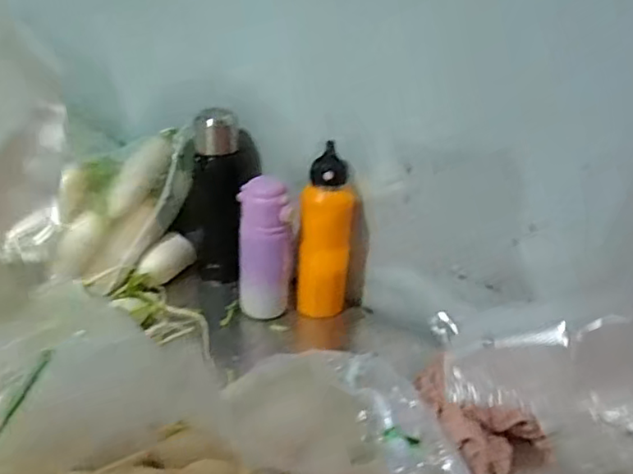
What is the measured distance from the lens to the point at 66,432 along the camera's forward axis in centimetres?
55.7

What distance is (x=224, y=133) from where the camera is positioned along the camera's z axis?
0.902m

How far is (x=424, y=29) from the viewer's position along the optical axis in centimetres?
77.7

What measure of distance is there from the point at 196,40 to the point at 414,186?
0.390 metres

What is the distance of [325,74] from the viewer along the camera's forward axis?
866 mm

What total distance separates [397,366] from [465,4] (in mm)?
548

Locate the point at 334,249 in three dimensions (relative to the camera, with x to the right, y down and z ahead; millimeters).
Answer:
(27, 19, 903)

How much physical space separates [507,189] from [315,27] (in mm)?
344

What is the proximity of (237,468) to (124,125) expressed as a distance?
629 mm

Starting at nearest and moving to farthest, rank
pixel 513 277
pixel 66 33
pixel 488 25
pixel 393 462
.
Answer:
pixel 393 462 < pixel 488 25 < pixel 513 277 < pixel 66 33

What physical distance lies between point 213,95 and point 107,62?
169mm

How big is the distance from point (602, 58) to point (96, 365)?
0.583 metres

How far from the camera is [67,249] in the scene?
2.888 ft

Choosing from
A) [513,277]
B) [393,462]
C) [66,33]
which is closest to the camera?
[393,462]

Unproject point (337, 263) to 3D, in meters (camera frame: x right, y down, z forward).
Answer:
(0.032, 0.040, 0.925)

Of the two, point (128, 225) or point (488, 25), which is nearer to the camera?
point (488, 25)

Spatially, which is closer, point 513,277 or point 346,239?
point 513,277

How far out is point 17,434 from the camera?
53.2 centimetres

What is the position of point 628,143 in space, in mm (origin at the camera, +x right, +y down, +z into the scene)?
(307, -92, 597)

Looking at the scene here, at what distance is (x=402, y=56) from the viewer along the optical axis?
806mm

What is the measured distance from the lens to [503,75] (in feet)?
2.349

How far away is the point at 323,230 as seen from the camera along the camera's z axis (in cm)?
87.7

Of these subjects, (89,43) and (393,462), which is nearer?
(393,462)
